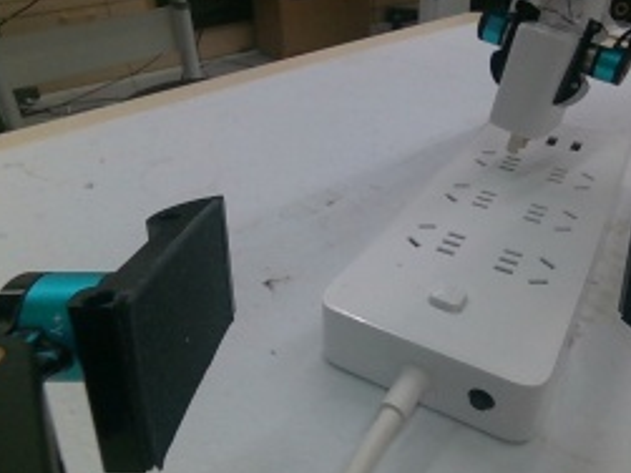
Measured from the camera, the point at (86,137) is 41.0cm away.
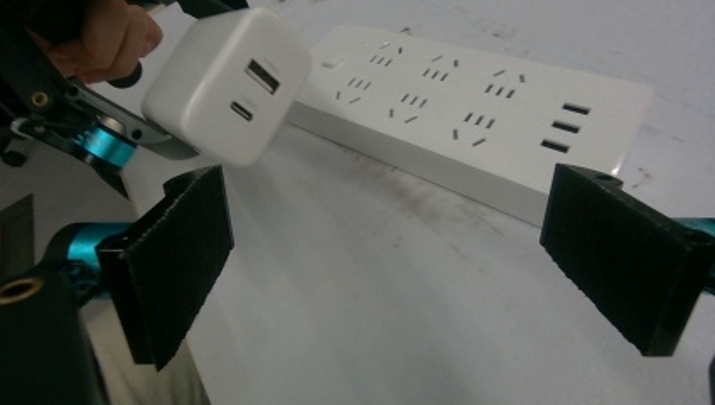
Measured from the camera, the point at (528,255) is 18.2cm away.
